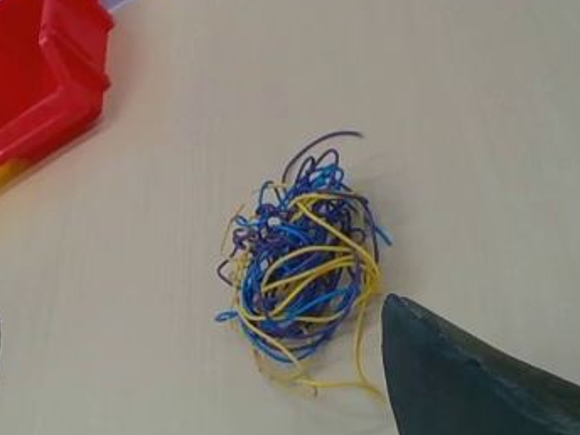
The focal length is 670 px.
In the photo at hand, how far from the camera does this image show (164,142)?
1.598ft

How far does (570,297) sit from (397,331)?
16.4 cm

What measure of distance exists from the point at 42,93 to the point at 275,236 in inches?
16.54

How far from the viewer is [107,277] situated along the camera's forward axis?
447mm

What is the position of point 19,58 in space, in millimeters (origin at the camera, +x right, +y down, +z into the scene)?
(-273, -161, 648)

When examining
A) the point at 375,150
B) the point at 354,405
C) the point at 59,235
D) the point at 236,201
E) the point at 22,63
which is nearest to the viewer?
the point at 354,405

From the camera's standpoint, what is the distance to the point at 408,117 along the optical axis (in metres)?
0.371

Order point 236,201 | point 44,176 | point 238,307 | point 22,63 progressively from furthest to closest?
point 22,63 → point 44,176 → point 236,201 → point 238,307

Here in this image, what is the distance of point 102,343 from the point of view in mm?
417

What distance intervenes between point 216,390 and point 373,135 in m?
0.164

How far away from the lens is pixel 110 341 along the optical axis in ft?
1.357

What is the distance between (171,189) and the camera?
1.494ft

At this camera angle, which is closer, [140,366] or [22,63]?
[140,366]

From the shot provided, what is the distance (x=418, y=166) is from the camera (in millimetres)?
351

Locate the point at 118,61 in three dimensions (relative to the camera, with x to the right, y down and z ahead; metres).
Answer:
(-0.154, -0.140, 0.588)

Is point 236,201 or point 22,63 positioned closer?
point 236,201

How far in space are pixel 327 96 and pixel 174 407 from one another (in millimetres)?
205

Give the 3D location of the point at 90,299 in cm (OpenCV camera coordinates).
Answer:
(-13.8, 5.6, 44.6)

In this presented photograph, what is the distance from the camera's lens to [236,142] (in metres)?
0.441

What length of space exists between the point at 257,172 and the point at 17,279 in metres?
0.229

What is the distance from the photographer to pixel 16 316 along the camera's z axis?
1.591ft

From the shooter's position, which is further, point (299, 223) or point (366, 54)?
point (366, 54)

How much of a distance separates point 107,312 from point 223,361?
0.367 ft
